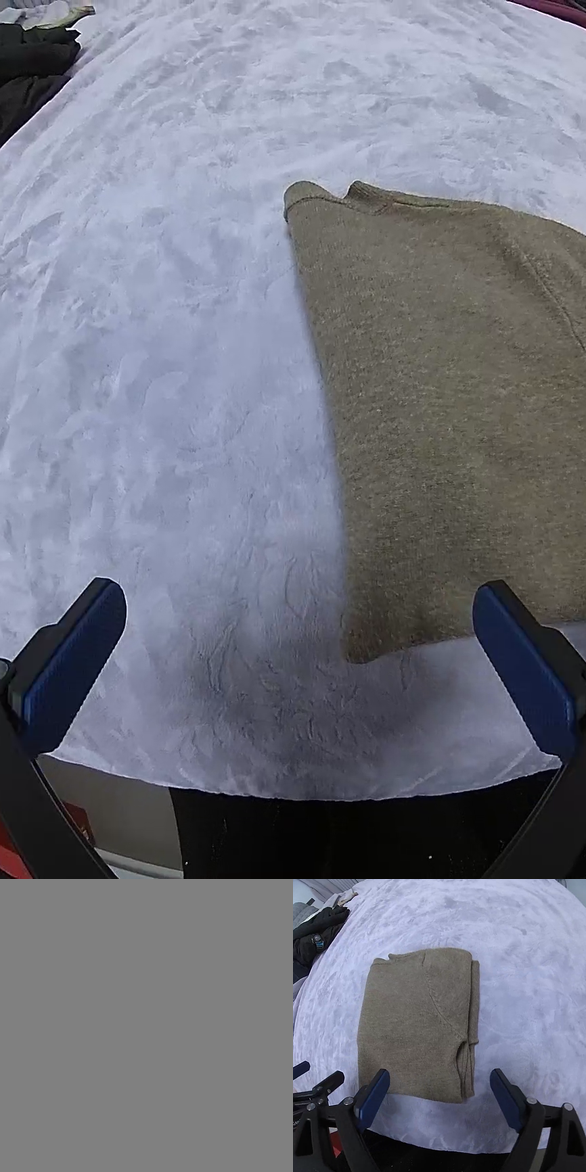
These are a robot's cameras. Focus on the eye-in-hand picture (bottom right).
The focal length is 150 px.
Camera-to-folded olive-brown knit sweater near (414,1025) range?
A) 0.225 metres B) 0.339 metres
A
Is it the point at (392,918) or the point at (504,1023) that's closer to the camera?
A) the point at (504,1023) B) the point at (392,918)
A
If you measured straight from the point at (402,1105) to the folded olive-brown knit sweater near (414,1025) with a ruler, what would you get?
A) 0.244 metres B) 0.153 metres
B
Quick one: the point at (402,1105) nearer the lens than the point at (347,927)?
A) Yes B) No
A
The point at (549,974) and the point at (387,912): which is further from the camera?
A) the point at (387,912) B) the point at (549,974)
A
